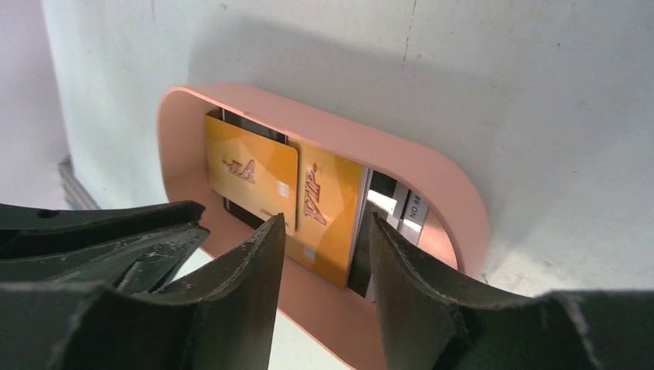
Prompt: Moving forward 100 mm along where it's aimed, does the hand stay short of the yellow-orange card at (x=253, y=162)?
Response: no

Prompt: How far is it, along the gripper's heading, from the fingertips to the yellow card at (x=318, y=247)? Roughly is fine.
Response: about 8 mm

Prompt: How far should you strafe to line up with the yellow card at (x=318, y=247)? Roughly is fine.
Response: 4 mm to the left

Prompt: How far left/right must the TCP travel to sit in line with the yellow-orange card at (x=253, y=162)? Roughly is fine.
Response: 43 mm to the left

